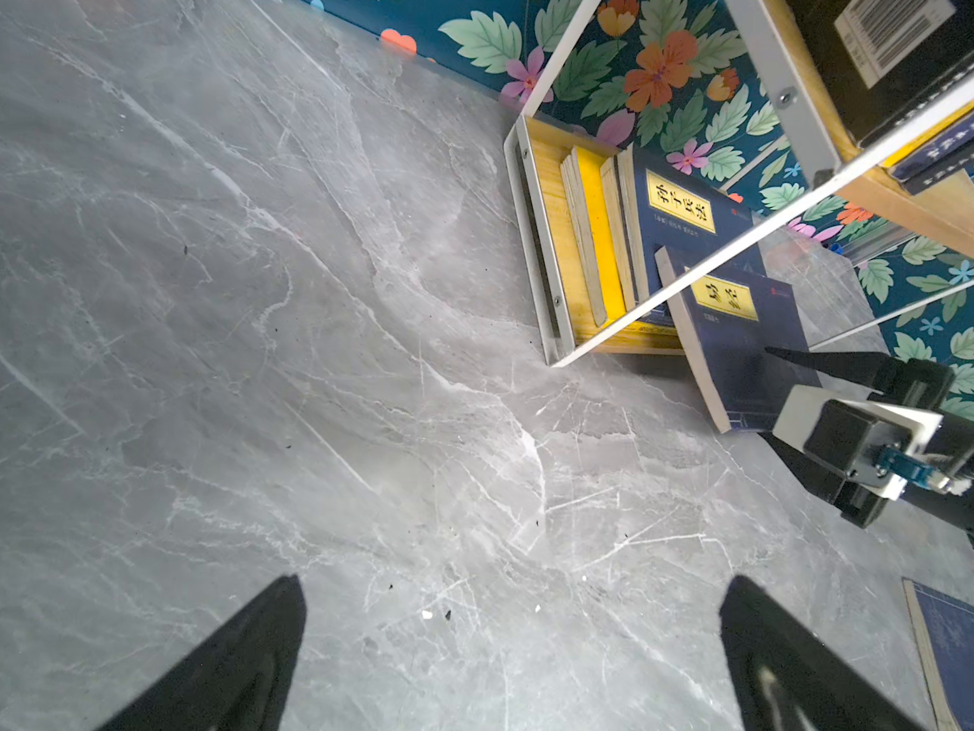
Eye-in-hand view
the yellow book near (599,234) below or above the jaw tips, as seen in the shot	Above
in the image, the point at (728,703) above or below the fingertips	Below
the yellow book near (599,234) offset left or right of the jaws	Right by 0.07 m
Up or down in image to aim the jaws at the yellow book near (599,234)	Up
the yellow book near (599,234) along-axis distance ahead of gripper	0.27 m
